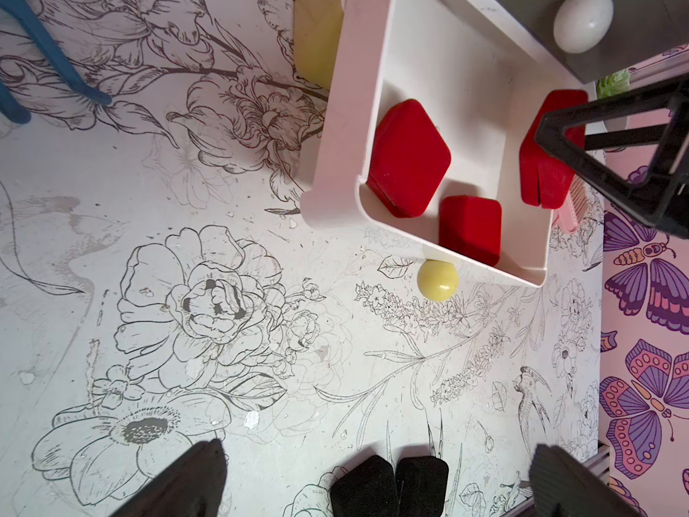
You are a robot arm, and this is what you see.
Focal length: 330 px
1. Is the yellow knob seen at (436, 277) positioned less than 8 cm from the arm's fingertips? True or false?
false
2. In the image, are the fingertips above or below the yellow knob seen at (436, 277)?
below
